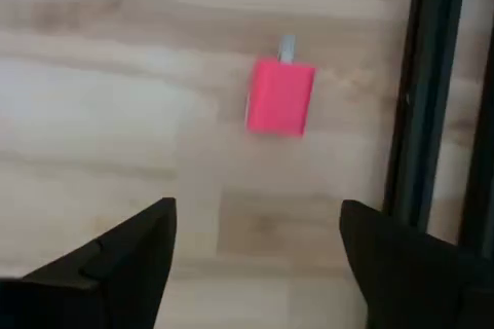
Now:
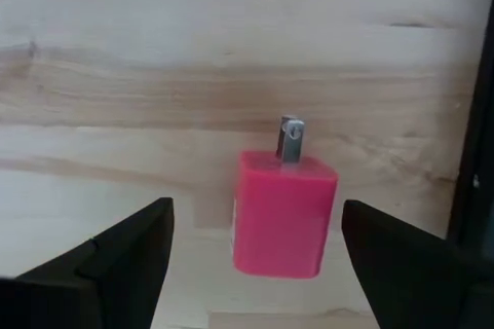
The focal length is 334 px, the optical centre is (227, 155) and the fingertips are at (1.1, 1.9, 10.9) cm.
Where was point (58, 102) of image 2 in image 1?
[137, 27]
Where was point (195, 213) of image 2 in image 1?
[219, 111]
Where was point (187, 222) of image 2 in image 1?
[213, 117]
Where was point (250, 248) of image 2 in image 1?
[260, 112]
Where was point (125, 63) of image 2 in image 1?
[182, 5]
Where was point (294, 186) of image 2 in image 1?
[289, 71]
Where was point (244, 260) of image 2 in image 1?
[255, 121]
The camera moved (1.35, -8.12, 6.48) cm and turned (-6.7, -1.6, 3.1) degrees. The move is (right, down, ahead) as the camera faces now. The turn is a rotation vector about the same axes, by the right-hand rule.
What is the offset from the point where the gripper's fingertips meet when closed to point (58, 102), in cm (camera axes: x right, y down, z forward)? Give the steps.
In image 1: (137, 27)
Lens distortion: small
With the camera's turn undone = (137, 27) rotated by (6.7, 1.6, -3.1) degrees = (134, -14)
Parallax in y = -14 - 102 = -116 px
Pixels from centre = -14 - 155 = -169 px
Depth = (focal length · move down - pixels from centre · move ahead) / parallax = (334 · (-8.12) - (-169) · 6.48) / (-116) = (-2712.08 - (-1095.12)) / (-116) = -1616.96 / (-116) = 13.9 cm
Right of the camera = (x - centre x) · depth / focal length = (58 - 227) · 13.9 / 334 = -7.0 cm
Down from the camera = (y - centre y) · depth / focal length = (102 - 155) · 13.9 / 334 = -2.2 cm
From the fingertips = (right, down, depth) - fingertips = (-7.0, -2.2, 13.9) - (1.1, 1.9, 10.9) = (-8.1, -4.1, 3.0) cm
Between the fingers? no
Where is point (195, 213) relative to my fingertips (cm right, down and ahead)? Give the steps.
In image 1: (219, 111)
Lens distortion: small
With the camera's turn undone = (219, 111) rotated by (6.7, 1.6, -3.1) degrees = (225, 71)
Parallax in y = 71 - 213 = -142 px
Pixels from centre = 71 - 155 = -84 px
Depth = (focal length · move down - pixels from centre · move ahead) / parallax = (334 · (-8.12) - (-84) · 6.48) / (-142) = (-2712.08 - (-544.32)) / (-142) = -2167.76 / (-142) = 15.3 cm
Right of the camera = (x - centre x) · depth / focal length = (195 - 227) · 15.3 / 334 = -1.5 cm
Down from the camera = (y - centre y) · depth / focal length = (213 - 155) · 15.3 / 334 = 2.7 cm
From the fingertips = (right, down, depth) - fingertips = (-1.5, 2.7, 15.3) - (1.1, 1.9, 10.9) = (-2.6, 0.8, 4.4) cm
Between the fingers? no
